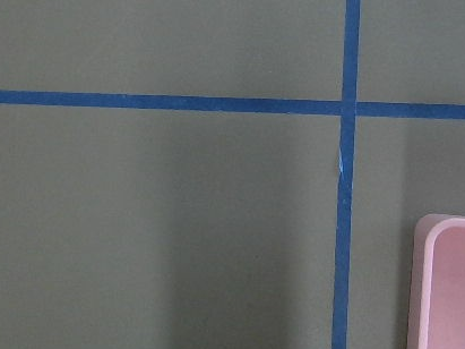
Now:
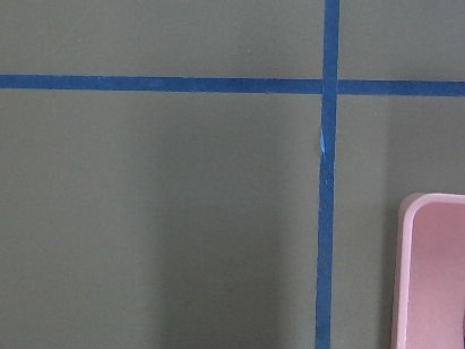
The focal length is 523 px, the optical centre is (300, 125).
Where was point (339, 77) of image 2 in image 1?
[358, 99]
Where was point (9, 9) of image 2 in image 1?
[36, 28]
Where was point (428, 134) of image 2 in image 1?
[444, 156]
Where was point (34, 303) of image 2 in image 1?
[55, 316]
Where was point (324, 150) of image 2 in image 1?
[342, 170]
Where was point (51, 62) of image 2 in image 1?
[76, 80]
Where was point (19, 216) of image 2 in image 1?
[42, 231]
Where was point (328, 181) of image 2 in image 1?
[346, 201]
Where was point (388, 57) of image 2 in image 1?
[406, 80]
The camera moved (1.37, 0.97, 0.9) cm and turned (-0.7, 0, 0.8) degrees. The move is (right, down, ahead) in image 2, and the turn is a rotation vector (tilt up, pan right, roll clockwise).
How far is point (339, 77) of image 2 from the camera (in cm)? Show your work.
Same point in image 1: (358, 99)
Lens distortion: small
Without the rotation = (358, 99) rotated by (0.7, 0, -0.8) degrees = (358, 92)
Shift in x = 358 - 339 = 19 px
Pixels from centre = 358 - 300 = 58 px
Depth = (focal length * move right - pixels from centre * move ahead) / shift = (523 * 1.37 - 58 * 0.9) / 19 = (716.51 - 52.2) / 19 = 664.31 / 19 = 35.0 cm
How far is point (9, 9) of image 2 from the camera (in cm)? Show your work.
Same point in image 1: (36, 28)
Lens distortion: small
Without the rotation = (36, 28) rotated by (0.7, 0, -0.8) degrees = (34, 25)
Shift in x = 34 - 9 = 25 px
Pixels from centre = 34 - 300 = -266 px
Depth = (focal length * move right - pixels from centre * move ahead) / shift = (523 * 1.37 - (-266) * 0.9) / 25 = (716.51 - (-239.4)) / 25 = 955.91 / 25 = 38.2 cm
